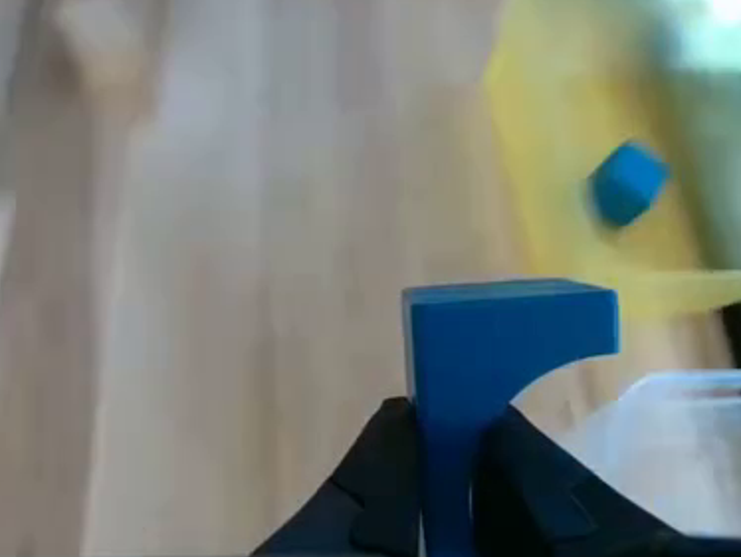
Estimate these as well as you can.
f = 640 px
To grasp the small blue block at (631, 175), what opening width is needed (mm)? Leave out the unit.
Answer:
41
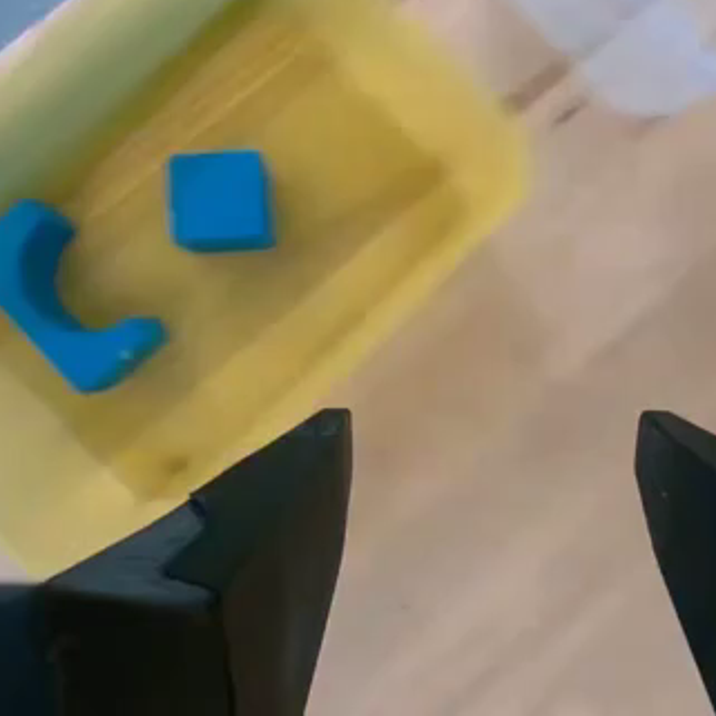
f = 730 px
To grasp the blue block at (221, 217), what opening width is needed (mm)? Leave out the unit.
Answer:
32
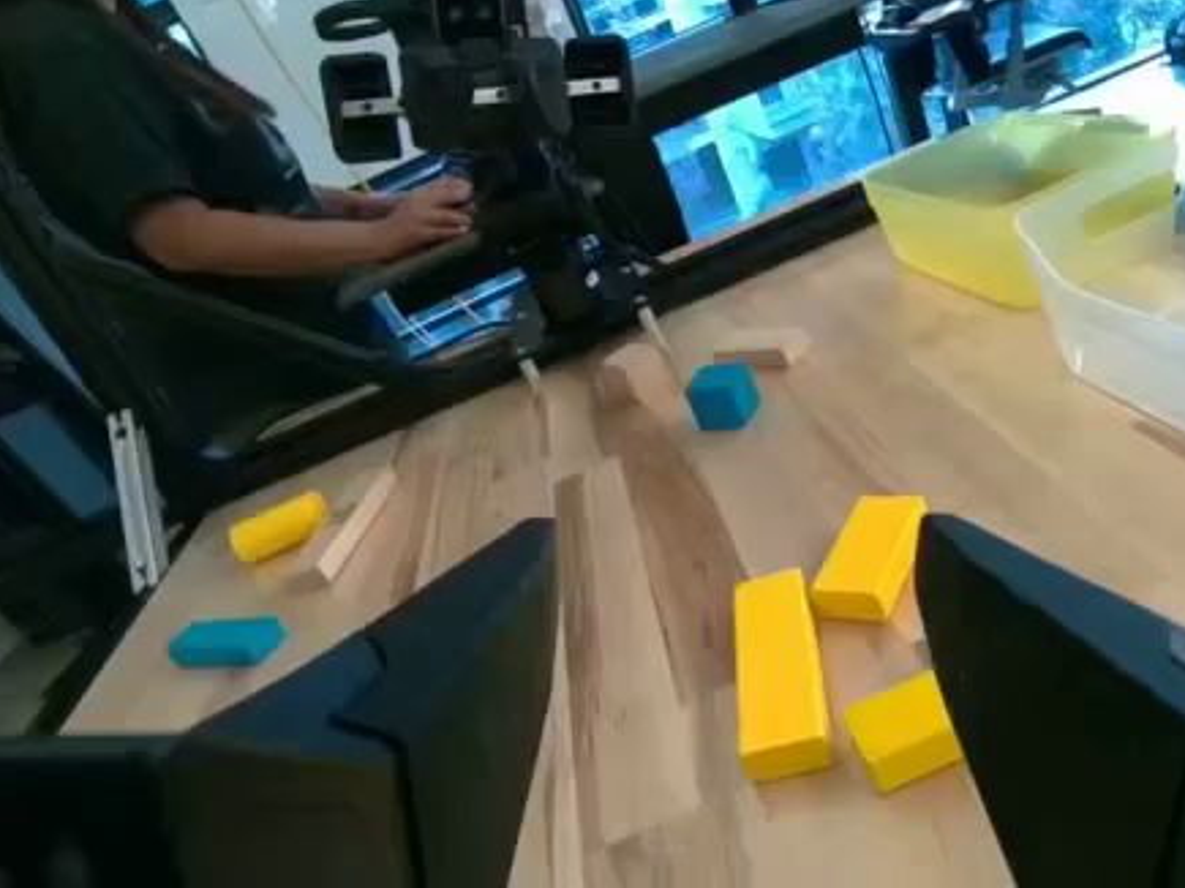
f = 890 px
To grasp the yellow bar at (785, 709), what opening width is needed (mm)? Leave out the unit.
Answer:
29
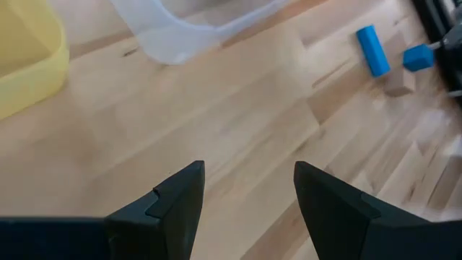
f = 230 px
To grasp the blue bar at (372, 50), what opening width is needed (mm)? Leave out the unit.
Answer:
26
